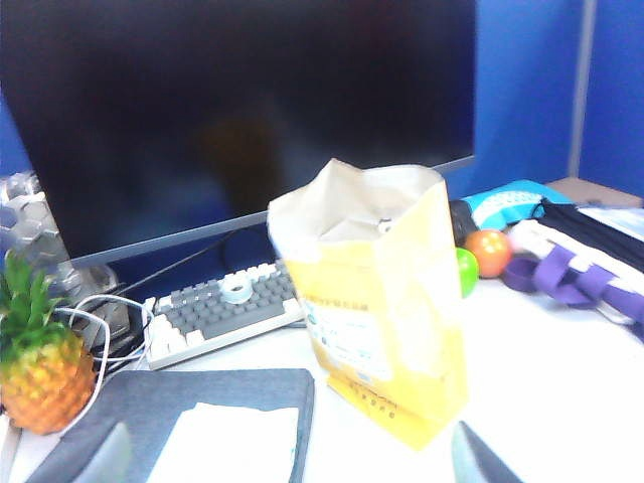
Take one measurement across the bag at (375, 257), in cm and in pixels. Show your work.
Actual size ≈ 30.4 cm
Endpoints: (338, 161), (442, 430)
Size in the image = √((442 - 338)² + (430 - 161)²) = 288 px
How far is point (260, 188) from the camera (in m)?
0.63
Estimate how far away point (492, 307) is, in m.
0.68
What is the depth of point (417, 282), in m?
0.38
